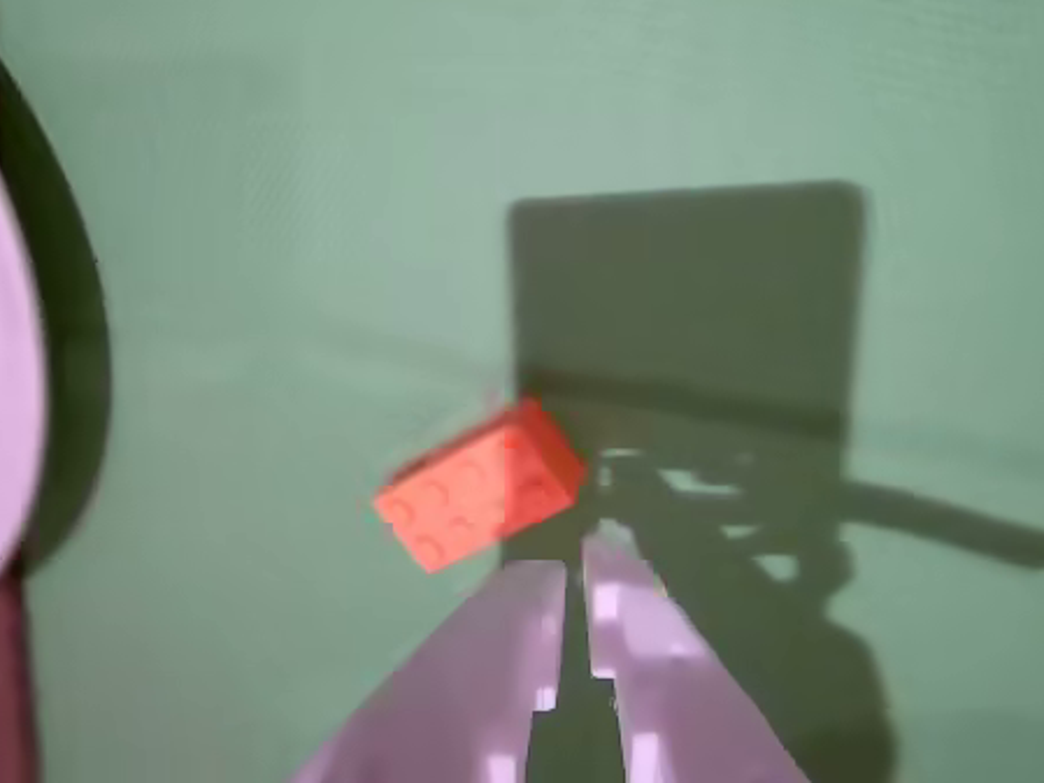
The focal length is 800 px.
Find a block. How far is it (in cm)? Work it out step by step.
Location: (512, 470)
Edges: (397, 537), (567, 440)
Size in the image = sqrt((567 - 397)**2 + (537 - 440)**2) = 196 px
Physical size ~ 3.8 cm
Depth = focal length * physical size / size in the image = 800 * 3.8 / 196 = 15.5 cm
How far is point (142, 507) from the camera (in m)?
0.188
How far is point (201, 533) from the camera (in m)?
0.184
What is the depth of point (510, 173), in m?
0.136
